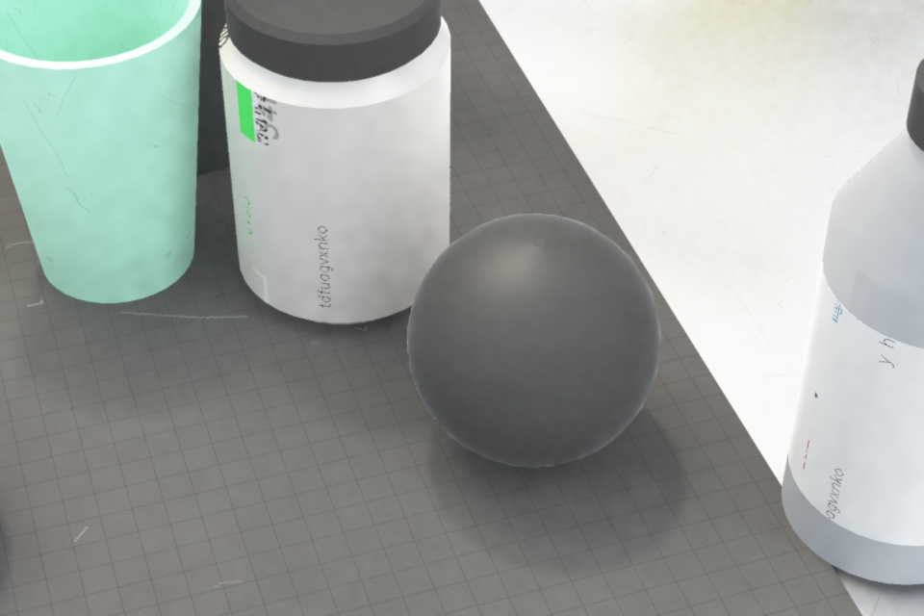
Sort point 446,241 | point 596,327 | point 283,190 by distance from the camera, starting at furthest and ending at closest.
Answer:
point 446,241 > point 283,190 > point 596,327

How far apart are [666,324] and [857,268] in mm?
129

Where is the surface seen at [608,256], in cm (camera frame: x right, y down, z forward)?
(3.7, -1.3, 47.8)

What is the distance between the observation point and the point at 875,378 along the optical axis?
0.438 metres

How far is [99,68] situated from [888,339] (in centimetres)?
21.3

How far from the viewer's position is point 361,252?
20.65 inches

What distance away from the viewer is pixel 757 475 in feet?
1.659

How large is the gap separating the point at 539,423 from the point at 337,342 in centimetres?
9.5

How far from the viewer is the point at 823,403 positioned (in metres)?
0.457

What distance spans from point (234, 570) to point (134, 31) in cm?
16.8

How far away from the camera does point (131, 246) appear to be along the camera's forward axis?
54.0cm

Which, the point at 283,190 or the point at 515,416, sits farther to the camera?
the point at 283,190

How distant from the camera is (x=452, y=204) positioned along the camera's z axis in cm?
59.2

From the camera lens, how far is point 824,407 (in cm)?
45.7

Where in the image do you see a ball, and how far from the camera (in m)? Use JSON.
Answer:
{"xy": [533, 340], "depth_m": 0.462}

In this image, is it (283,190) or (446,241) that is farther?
(446,241)

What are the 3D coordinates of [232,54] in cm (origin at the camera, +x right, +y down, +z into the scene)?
(-6.2, -6.8, 50.4)

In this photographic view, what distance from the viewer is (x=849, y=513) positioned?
0.468m
